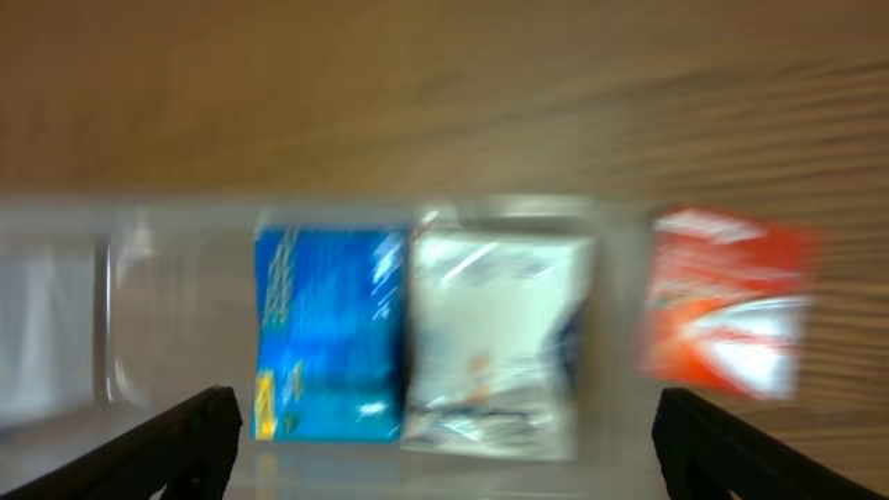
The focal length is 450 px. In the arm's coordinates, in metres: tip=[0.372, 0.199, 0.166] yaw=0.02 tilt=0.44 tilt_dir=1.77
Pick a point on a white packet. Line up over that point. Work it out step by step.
White packet: pixel (497, 282)
Going straight down, the gripper lands at: (463, 321)
Gap right in the picture ~ 0.016 m
Gap up in the picture ~ 0.020 m
Picture right, in the arm's axes = (cos(yaw), sin(yaw)) = (cos(0.02), sin(0.02)) = (1.000, 0.020)
Picture up, in the arm's axes = (-sin(yaw), cos(yaw)) = (-0.020, 1.000)
Move = gap right * picture right + gap up * picture up = 0.016 * (1.000, 0.020) + 0.020 * (-0.020, 1.000) = (0.016, 0.020) m
Target = tip + move = (0.372, 0.199) + (0.016, 0.020) = (0.388, 0.219) m
Distance to move = sqrt(0.016**2 + 0.020**2) = 0.026 m
Lined up already (within 0.02 m)? 0.026 >= 0.02, so no
